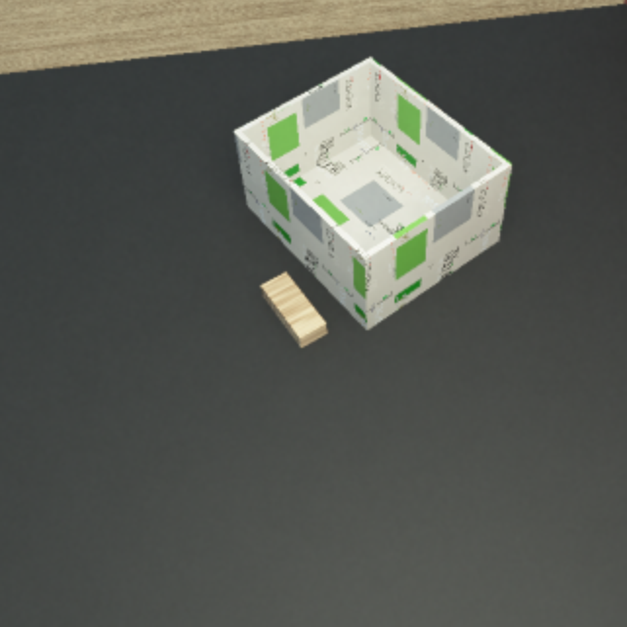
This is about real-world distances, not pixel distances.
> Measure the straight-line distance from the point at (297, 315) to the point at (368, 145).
33.7 cm
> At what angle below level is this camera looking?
56 deg
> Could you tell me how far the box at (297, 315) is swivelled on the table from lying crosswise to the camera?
58 deg
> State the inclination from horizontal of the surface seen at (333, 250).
90 deg
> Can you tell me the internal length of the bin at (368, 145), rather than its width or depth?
26.3 cm
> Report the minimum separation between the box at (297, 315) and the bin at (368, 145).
3.5 cm
